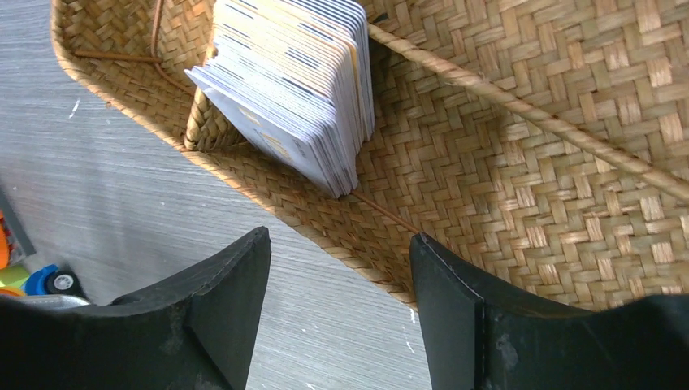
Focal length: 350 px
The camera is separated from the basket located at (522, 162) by 16.3 cm.
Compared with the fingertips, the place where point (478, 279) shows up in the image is lower.
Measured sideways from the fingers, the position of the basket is 8.5 cm to the right.
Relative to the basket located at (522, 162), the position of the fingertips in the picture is lower.
